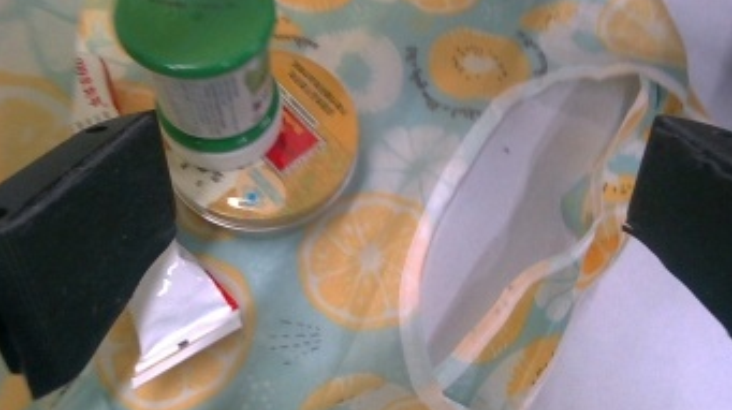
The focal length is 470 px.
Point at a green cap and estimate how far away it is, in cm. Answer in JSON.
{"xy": [194, 13], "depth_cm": 11.8}
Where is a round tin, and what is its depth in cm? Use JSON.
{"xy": [262, 198], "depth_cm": 15.4}
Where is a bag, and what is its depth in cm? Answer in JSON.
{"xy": [484, 22], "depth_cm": 23.1}
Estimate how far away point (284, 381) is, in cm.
15.1
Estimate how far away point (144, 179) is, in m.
0.076
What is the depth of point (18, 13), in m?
0.195
